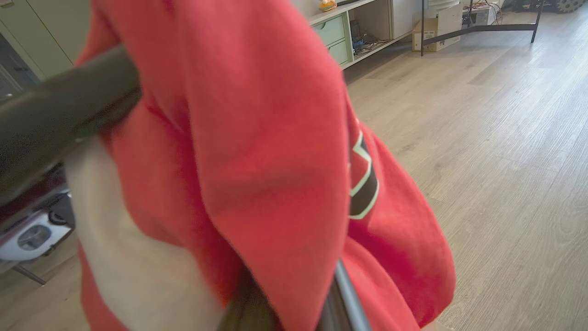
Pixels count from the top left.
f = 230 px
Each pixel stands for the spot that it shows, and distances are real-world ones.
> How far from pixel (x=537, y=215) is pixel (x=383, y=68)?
158.7 centimeters
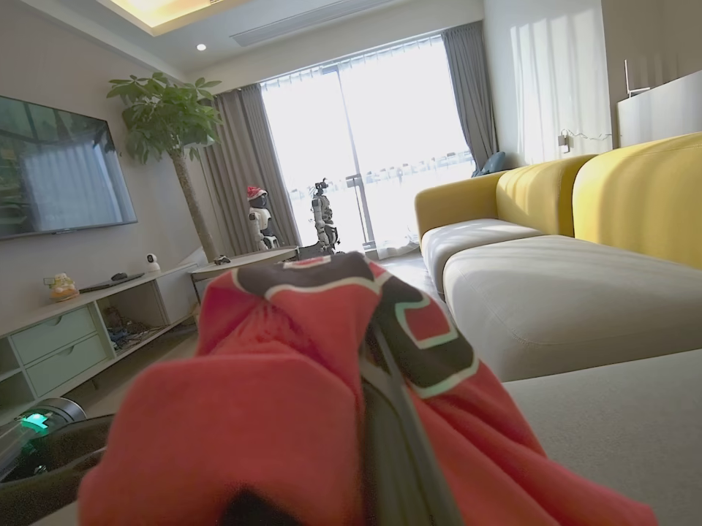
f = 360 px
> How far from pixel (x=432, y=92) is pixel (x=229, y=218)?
256.6 centimeters
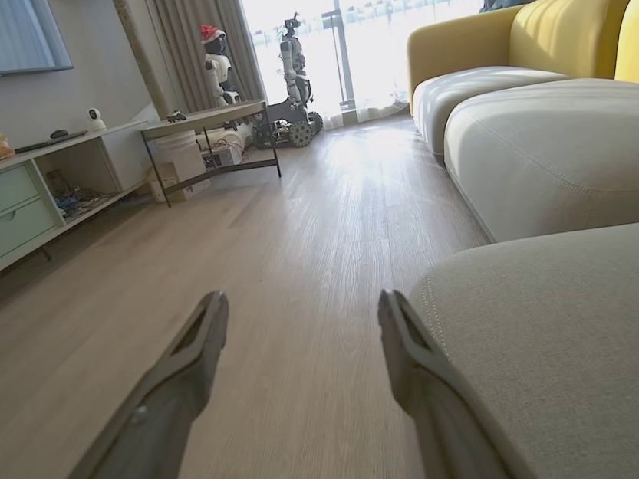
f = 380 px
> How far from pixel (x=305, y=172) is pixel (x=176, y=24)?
212.1 centimeters
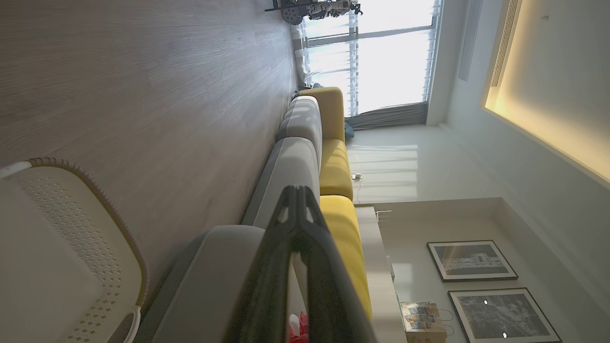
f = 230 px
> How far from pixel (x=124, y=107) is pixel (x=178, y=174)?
25.8 centimeters
